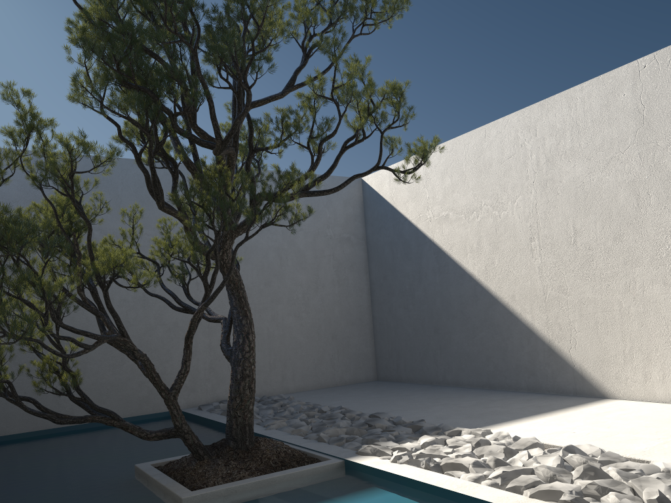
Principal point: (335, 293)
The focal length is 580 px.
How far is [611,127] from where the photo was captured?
4866 mm

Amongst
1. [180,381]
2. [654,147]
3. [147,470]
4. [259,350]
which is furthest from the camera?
[259,350]

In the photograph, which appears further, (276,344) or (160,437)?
(276,344)

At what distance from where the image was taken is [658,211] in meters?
4.57

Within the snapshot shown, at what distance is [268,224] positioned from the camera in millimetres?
2998

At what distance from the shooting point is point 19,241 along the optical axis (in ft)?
6.71

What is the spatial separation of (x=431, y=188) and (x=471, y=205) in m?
0.68

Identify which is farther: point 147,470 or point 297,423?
point 297,423

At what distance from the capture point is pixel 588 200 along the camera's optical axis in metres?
5.07

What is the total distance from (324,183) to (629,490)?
575 centimetres

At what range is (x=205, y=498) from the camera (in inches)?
120

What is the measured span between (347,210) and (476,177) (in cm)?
208

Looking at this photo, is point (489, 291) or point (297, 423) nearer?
point (297, 423)

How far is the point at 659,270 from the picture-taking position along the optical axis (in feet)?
15.0

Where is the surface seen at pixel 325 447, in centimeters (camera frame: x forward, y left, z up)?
(389, 6, -103)

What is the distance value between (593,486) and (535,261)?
131 inches

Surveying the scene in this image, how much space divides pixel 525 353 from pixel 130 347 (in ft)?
13.1

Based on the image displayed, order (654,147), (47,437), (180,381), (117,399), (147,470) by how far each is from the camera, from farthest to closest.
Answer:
(117,399)
(47,437)
(654,147)
(147,470)
(180,381)

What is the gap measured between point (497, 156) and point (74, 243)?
14.0 ft

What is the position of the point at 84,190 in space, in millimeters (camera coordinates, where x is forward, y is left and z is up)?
(5989, 2597, 1061)

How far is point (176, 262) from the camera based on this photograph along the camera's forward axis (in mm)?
6448

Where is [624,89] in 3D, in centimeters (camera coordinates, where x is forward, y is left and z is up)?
(475, -237, 167)

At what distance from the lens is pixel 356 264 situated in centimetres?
775
